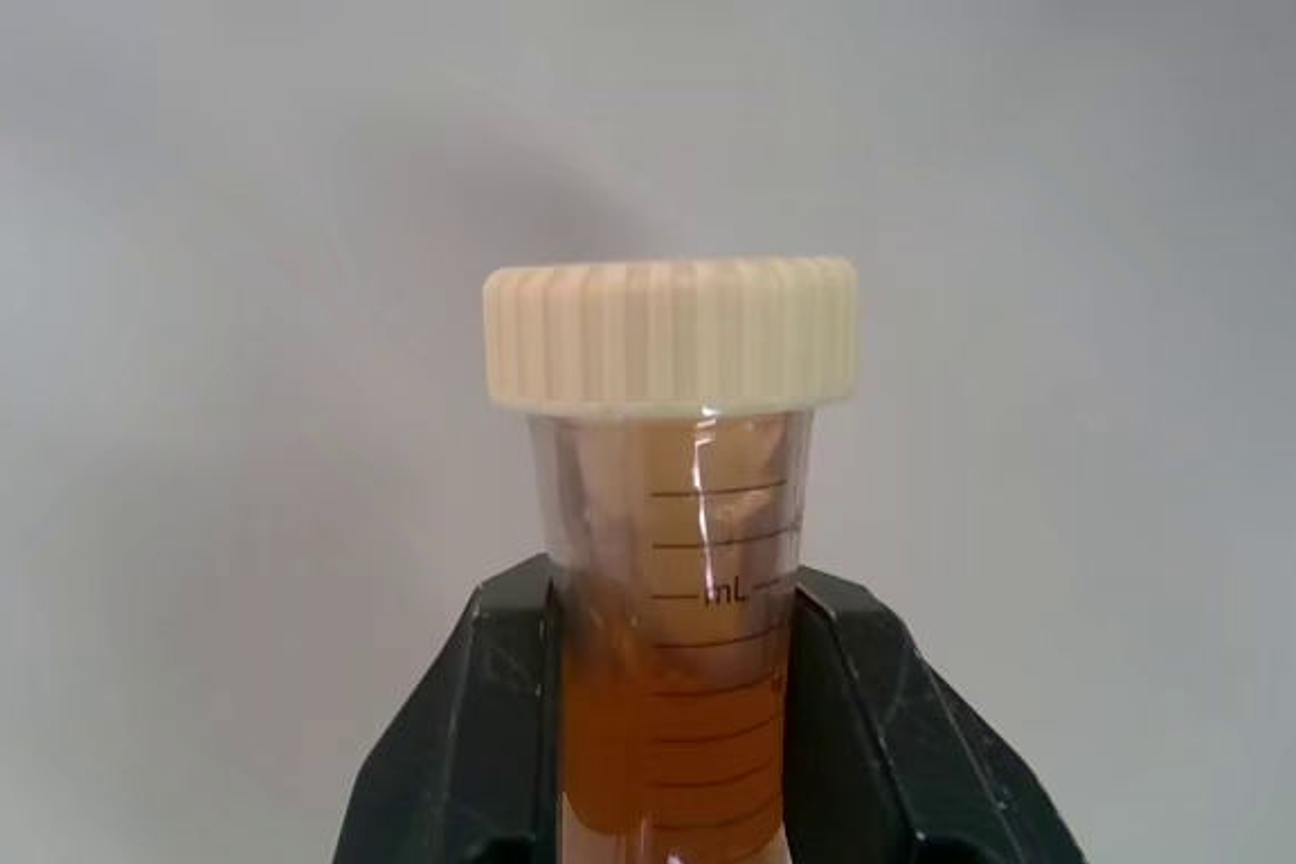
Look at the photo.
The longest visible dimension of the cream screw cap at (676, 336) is 3.2 centimeters.
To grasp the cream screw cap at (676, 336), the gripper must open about 1.2 centimeters.
